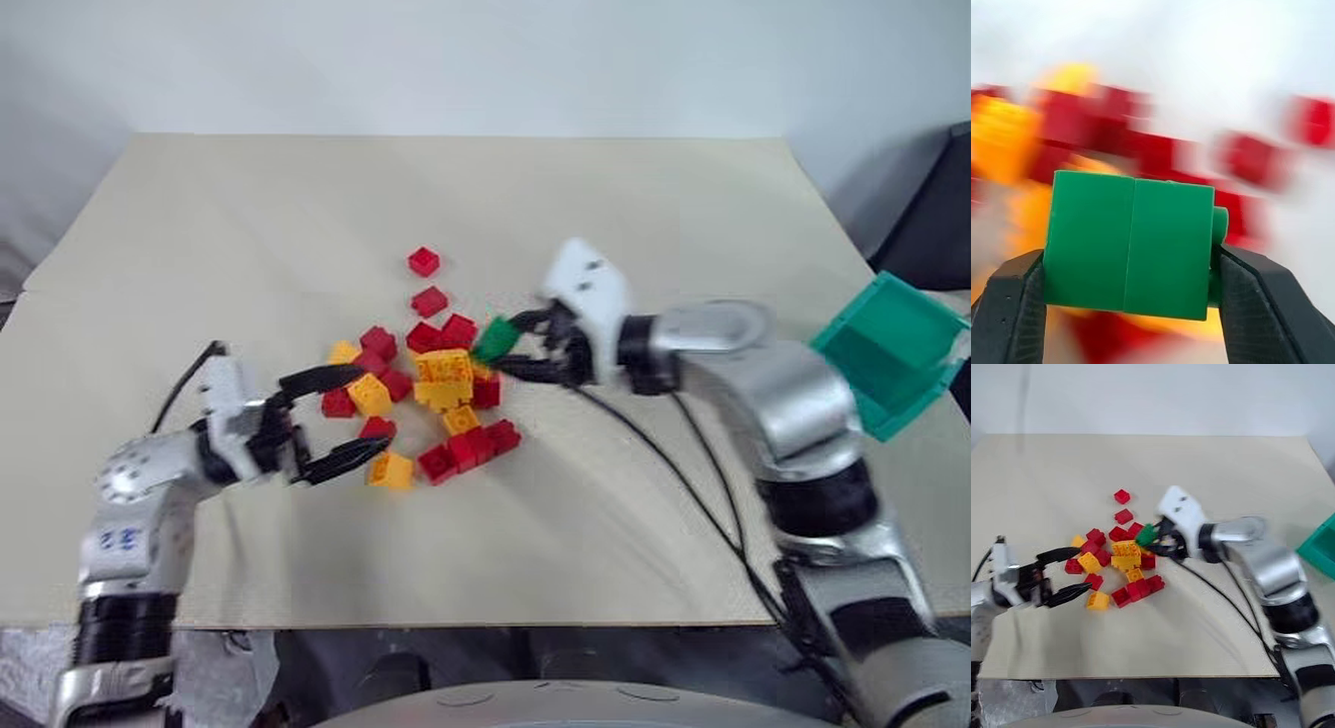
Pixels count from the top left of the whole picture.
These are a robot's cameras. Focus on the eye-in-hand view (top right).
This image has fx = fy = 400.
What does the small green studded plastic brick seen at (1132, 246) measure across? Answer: around 3.8 cm
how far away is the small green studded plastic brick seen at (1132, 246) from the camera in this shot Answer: around 9.2 cm
